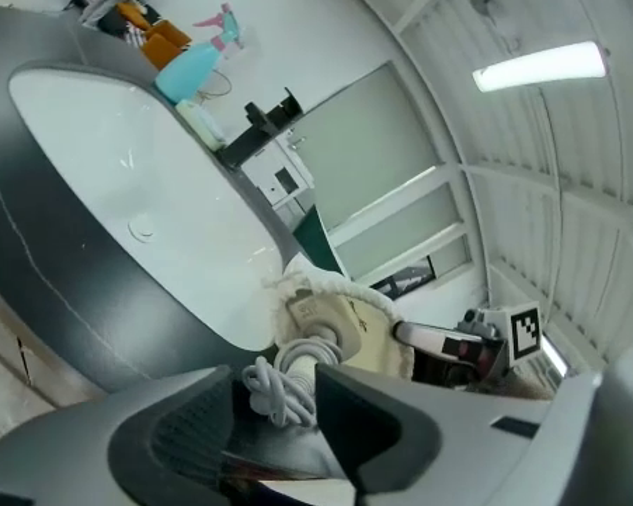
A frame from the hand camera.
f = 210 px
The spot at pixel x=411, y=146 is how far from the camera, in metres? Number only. 2.734
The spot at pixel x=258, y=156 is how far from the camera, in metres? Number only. 2.083
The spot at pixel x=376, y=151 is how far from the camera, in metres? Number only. 2.726
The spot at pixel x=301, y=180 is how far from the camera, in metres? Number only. 2.244
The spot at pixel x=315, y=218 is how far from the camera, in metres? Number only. 2.398
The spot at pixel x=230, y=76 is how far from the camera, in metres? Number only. 2.016
